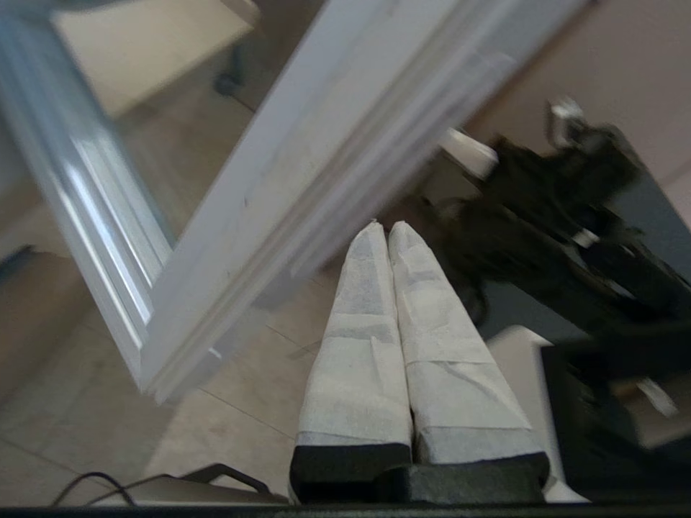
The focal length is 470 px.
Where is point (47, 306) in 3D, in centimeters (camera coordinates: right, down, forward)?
(-54.5, 8.7, 85.3)

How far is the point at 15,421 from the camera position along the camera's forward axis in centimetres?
102.9

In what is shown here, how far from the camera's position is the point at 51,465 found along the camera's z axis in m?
1.031

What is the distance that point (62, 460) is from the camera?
1047mm

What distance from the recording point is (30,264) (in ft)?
2.803

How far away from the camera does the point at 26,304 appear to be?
0.814 metres

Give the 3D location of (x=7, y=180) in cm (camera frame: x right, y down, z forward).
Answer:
(-28.4, -6.6, 39.4)

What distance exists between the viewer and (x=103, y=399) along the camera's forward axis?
1164 mm

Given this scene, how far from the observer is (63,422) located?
1.087 m

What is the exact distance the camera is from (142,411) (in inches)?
47.07

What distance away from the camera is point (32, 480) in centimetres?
99.7
